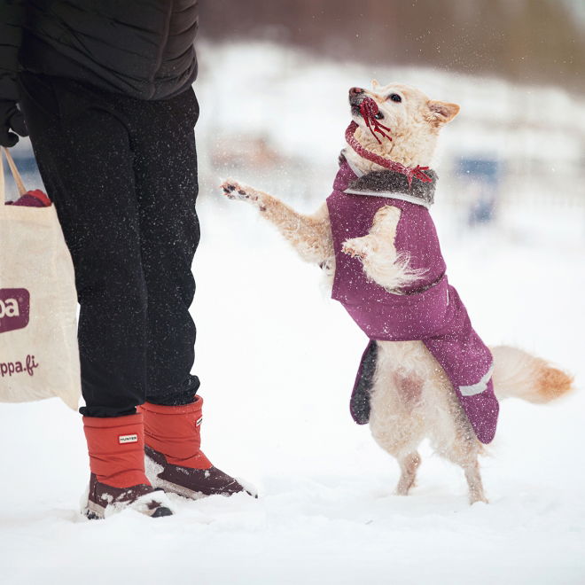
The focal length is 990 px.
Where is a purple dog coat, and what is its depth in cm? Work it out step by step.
Pixel: (420, 297)
Edge pixels: (346, 161), (481, 440)
Span in pixels = √((481 − 346)² + (440 − 161)²) = 310 px
Actual span ≈ 61.5 cm
Depth = focal length × actual span ÷ span in pixels = 990 × 61.5 ÷ 310 = 196.4 cm
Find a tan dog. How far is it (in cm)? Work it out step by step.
Pixel: (406, 364)
Edge pixels: (353, 88), (470, 499)
Span in pixels = √((470 − 353)² + (499 − 88)²) = 427 px
Actual span ≈ 88.8 cm
Depth = focal length × actual span ÷ span in pixels = 990 × 88.8 ÷ 427 = 205.9 cm
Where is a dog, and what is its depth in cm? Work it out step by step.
Pixel: (401, 282)
Edge pixels: (352, 90), (472, 502)
Span in pixels = √((472 − 352)² + (502 − 90)²) = 429 px
Actual span ≈ 86.9 cm
Depth = focal length × actual span ÷ span in pixels = 990 × 86.9 ÷ 429 = 200.5 cm
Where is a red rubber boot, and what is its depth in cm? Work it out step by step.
Pixel: (182, 453)
Edge pixels: (149, 402), (209, 495)
Span in pixels = √((209 − 149)² + (495 − 402)²) = 111 px
Actual span ≈ 21.5 cm
Depth = focal length × actual span ÷ span in pixels = 990 × 21.5 ÷ 111 = 191.8 cm
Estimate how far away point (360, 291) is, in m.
1.948
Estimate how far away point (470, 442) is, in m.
2.079
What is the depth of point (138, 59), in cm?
170.2
